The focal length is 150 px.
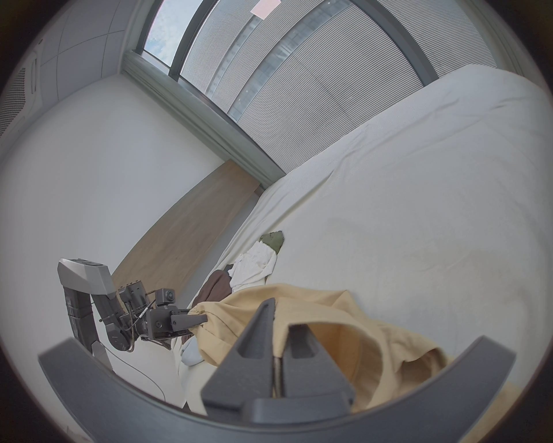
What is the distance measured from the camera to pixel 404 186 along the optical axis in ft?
0.80

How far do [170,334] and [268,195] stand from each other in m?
1.09

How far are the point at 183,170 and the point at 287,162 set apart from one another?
0.92 m

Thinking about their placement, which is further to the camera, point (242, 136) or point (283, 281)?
point (242, 136)

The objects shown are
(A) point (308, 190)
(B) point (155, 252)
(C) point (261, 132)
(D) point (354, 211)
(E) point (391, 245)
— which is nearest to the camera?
(E) point (391, 245)

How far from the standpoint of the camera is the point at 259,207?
1109 millimetres

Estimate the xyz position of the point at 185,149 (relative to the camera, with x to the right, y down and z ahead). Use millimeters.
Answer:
(-824, -657, 1145)

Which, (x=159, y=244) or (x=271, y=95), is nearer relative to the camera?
(x=159, y=244)

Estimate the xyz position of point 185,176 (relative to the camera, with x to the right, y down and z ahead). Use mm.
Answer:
(-745, -378, 1085)

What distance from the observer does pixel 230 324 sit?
0.19 m

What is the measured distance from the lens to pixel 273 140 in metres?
1.22

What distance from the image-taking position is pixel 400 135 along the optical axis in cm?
35.3

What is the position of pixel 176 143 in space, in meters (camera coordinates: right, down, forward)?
(-0.899, -0.718, 1.105)

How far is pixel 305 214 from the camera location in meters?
0.50

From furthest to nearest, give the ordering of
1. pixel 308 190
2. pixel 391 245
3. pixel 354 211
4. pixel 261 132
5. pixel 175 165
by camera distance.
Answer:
pixel 261 132
pixel 175 165
pixel 308 190
pixel 354 211
pixel 391 245

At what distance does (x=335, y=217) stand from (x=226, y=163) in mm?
1233

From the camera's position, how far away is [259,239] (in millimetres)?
648

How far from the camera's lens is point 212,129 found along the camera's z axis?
1.12 meters

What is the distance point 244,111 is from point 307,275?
140.2cm

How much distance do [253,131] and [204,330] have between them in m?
1.45

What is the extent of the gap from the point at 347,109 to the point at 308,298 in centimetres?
120.4

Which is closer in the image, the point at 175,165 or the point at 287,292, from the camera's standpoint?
the point at 287,292

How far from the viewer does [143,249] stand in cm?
70.9
